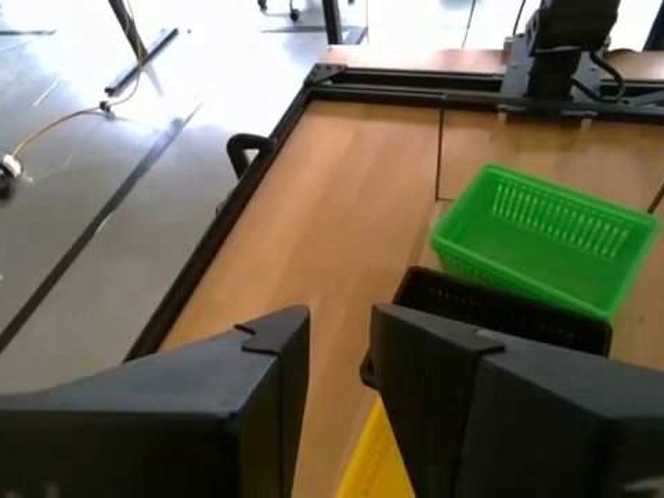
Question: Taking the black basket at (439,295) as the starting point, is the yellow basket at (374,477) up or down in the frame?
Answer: down

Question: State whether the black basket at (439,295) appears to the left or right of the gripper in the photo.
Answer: right

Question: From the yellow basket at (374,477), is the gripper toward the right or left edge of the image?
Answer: left

